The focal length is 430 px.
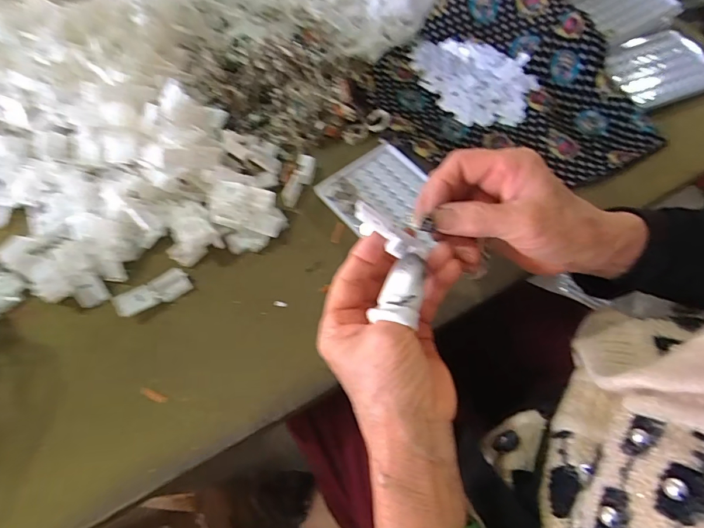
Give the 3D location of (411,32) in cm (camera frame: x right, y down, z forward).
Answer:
(7.4, -28.4, 51.6)

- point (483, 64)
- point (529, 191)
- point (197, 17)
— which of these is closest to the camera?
point (529, 191)

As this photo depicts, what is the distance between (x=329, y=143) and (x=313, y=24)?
18.0 cm

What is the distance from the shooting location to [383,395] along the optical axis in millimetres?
233

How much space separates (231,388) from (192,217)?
152mm

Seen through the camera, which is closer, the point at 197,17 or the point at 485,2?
the point at 485,2

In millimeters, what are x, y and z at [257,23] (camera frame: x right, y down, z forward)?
(-114, -294, 524)

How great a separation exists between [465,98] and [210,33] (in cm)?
31.7

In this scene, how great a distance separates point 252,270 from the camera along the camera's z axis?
385 mm

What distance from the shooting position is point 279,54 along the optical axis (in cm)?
44.9

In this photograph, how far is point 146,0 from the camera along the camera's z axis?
1.573 ft

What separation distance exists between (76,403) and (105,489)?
0.07 meters

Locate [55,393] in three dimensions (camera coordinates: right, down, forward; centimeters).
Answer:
(-22.8, 10.0, 34.3)

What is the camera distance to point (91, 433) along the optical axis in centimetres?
32.8

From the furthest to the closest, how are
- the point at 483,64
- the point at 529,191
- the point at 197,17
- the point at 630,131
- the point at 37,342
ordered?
the point at 197,17, the point at 483,64, the point at 630,131, the point at 37,342, the point at 529,191

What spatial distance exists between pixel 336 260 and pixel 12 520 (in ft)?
0.95

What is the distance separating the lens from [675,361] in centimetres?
20.7

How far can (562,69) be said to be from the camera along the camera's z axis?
1.475ft

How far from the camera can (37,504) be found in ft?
1.00

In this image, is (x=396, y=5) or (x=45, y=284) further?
(x=396, y=5)

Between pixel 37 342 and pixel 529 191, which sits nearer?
pixel 529 191

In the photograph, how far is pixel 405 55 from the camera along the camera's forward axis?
502 millimetres

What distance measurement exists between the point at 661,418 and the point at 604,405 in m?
0.06
